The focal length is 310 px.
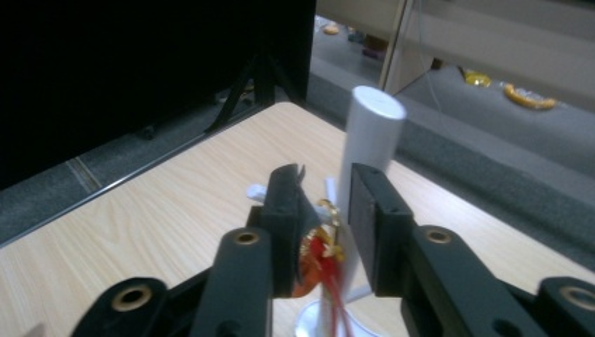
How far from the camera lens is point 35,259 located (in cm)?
34.2

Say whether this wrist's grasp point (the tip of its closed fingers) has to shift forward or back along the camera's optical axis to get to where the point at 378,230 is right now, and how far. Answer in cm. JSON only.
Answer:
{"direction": "back", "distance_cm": 3.7}

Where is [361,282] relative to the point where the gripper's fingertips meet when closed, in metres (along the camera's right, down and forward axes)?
(0.061, 0.118, 0.217)

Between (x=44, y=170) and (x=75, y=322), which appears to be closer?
(x=75, y=322)

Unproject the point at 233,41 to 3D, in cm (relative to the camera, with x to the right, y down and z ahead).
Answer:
(-30.0, -60.1, 144.2)

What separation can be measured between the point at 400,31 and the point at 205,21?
3.079 feet

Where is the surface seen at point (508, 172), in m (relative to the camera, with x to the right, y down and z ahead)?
(1.015, 0.018, 1.451)

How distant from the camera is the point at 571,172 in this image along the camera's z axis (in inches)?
57.51

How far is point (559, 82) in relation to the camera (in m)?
1.135

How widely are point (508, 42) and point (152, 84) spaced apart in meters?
1.467

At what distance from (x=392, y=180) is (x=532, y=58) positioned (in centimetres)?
115.6

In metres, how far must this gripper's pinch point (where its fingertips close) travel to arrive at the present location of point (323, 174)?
0.336

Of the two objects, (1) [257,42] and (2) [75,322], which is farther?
(1) [257,42]

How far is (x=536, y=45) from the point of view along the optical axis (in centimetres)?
114.8

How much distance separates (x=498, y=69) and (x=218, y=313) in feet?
5.160

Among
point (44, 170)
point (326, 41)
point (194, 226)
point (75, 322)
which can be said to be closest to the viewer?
point (75, 322)

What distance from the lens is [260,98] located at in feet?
5.428

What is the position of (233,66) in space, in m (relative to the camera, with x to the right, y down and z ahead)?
(-0.317, -0.509, 1.527)

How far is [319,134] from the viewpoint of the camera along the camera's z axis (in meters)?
0.515

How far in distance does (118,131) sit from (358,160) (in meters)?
1.425

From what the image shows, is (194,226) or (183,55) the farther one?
(183,55)

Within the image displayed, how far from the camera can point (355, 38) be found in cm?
249.9

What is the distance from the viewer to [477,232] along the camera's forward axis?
0.381 metres

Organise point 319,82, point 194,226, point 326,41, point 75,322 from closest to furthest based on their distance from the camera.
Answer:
1. point 75,322
2. point 194,226
3. point 319,82
4. point 326,41

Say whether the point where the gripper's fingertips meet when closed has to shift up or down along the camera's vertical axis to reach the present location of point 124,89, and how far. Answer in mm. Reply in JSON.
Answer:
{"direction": "up", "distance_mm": 321}

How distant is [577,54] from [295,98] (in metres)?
1.109

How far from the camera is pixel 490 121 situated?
1.741m
